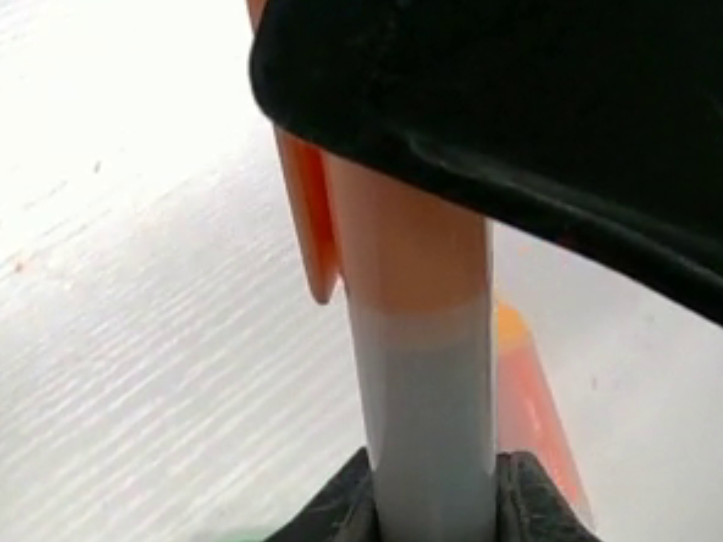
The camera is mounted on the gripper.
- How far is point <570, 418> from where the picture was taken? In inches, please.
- Around 13.0 in
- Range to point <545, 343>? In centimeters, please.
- Around 33.4 cm
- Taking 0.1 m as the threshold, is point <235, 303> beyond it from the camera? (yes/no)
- Yes
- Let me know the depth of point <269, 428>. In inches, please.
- Around 11.4 in
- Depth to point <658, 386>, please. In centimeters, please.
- Around 34.8 cm
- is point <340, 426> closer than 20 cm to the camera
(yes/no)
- No
